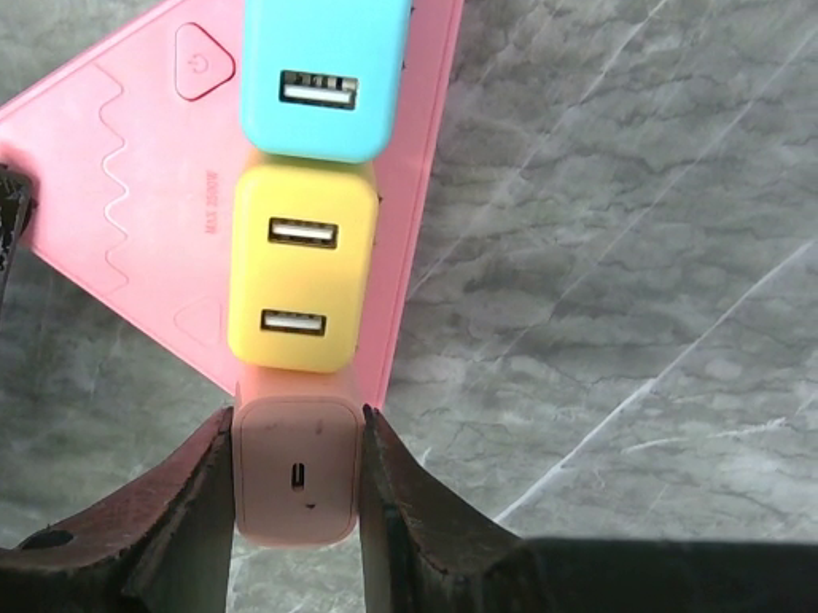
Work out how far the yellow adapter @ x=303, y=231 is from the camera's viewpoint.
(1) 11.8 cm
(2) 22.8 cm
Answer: 1
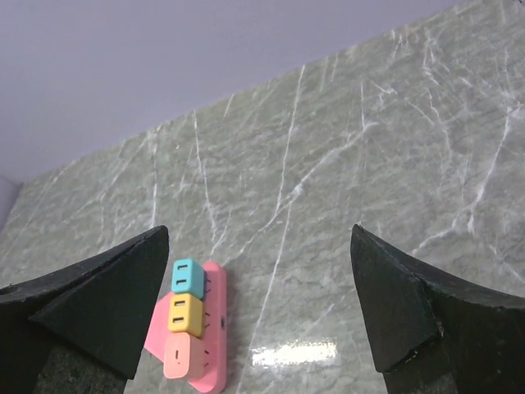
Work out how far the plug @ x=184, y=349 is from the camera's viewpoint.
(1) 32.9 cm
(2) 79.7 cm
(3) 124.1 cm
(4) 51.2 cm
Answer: 1
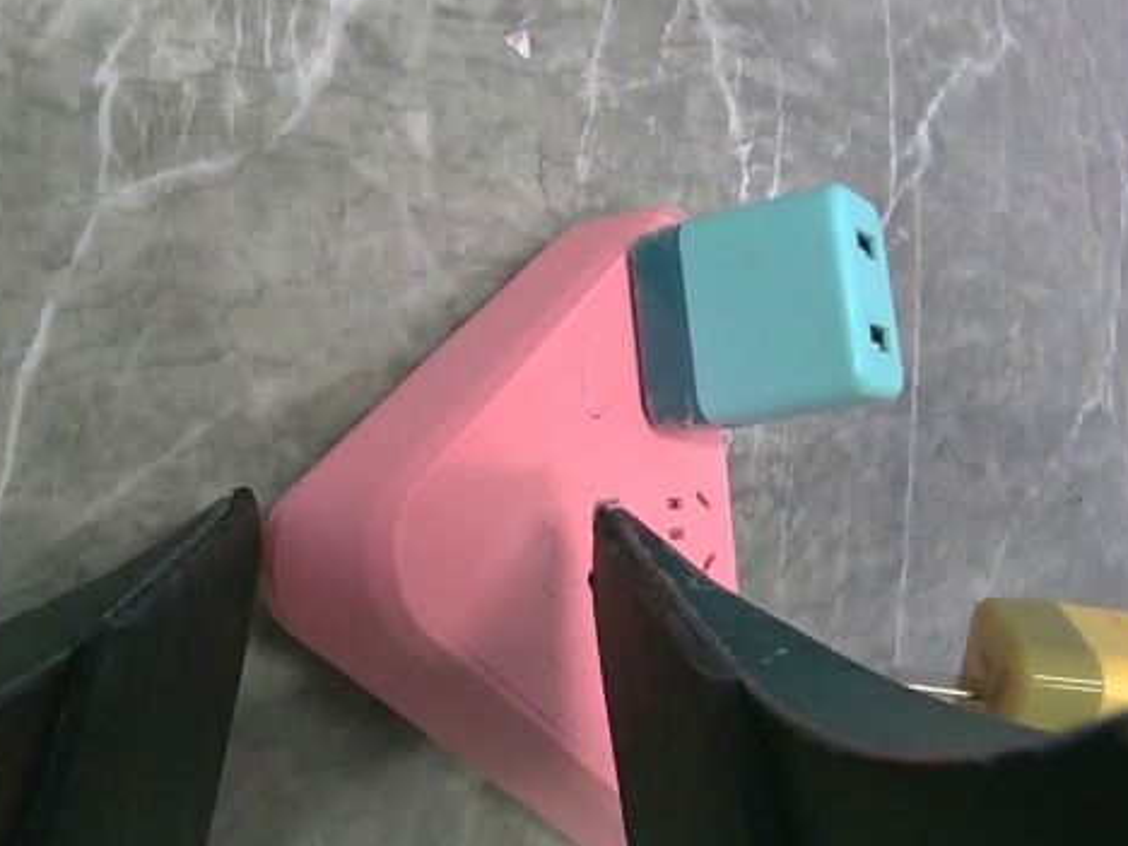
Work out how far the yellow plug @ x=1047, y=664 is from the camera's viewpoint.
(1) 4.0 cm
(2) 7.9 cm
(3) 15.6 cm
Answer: 3
